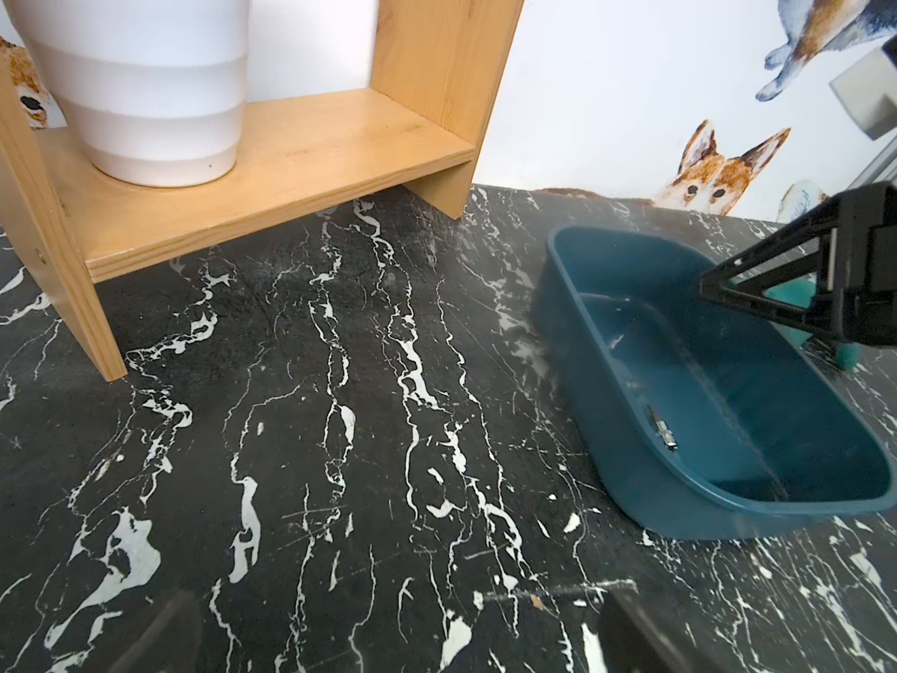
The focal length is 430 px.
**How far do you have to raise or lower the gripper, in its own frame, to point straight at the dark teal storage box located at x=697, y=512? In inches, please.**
3.0 inches down

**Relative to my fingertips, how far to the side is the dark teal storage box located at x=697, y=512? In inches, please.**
6.1 inches right

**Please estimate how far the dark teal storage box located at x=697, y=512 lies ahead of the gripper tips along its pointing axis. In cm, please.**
10.6 centimetres

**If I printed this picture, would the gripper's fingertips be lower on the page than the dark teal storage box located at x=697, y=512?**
yes

